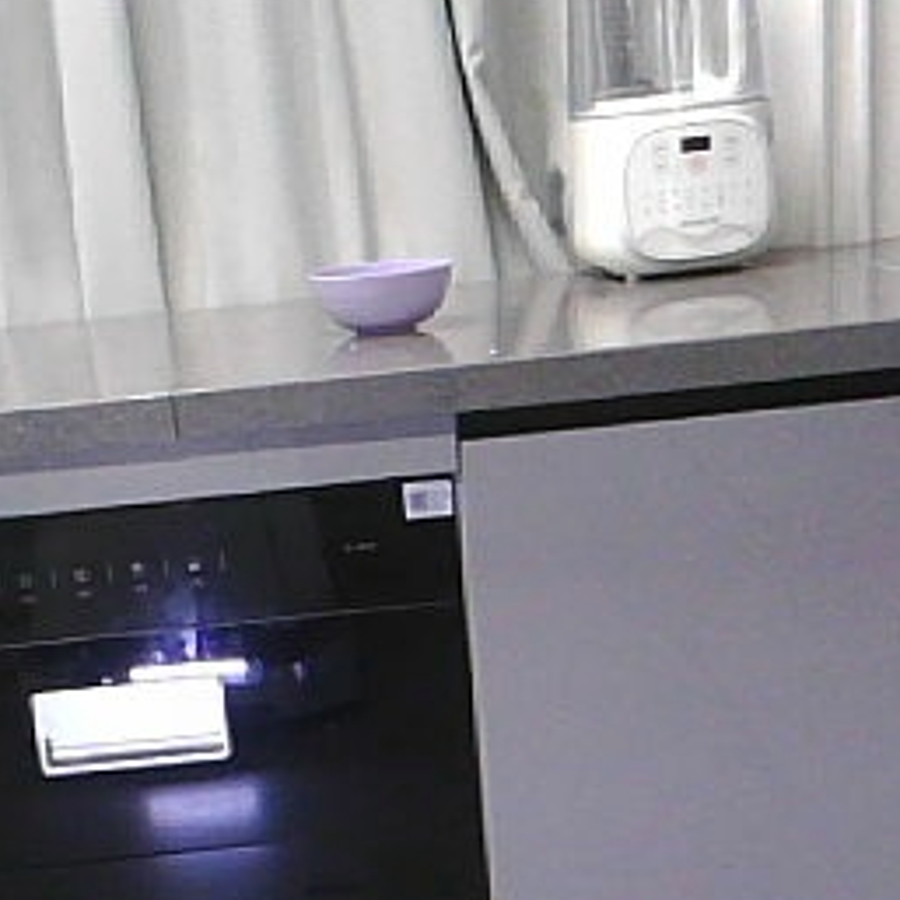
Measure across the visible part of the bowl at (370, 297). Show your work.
Real size ≈ 11.5 cm
Edge pixels: (316, 297), (442, 297)
Size in the image = 442 - 316 = 126 px
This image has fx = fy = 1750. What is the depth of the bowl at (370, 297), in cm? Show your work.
Distance = focal length × real size / size in the image = 1750 × 11.5 / 126 = 159.7 cm
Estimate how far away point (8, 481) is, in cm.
143.7
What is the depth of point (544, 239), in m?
2.02
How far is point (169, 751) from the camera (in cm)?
152.1
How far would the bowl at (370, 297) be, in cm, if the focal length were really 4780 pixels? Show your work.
Distance = focal length × real size / size in the image = 4780 × 11.5 / 126 = 436.3 cm
